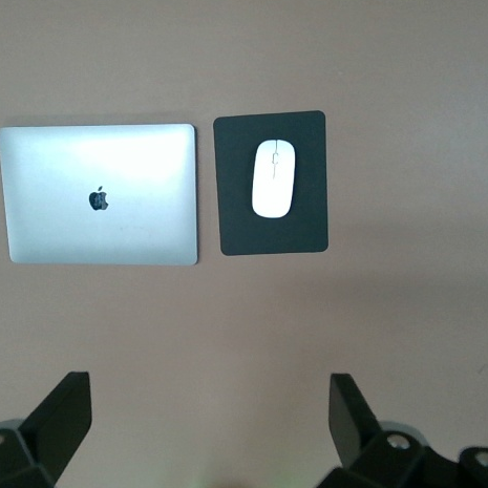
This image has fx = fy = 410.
Because of the silver laptop, which side of the frame is the risky lane, right or left?
A) left B) right
A)
If an outpainting tool extended the scene outward past the silver laptop, away from the white mouse, which border would grow, right or left?
A) right B) left
B)
Could a hand that only just wraps around the white mouse manage to wrap around the silver laptop?
A) yes B) no
B)
If the robot must push one through a tight opening, which is the safer choice, the silver laptop or the white mouse?
A) the white mouse B) the silver laptop
A)
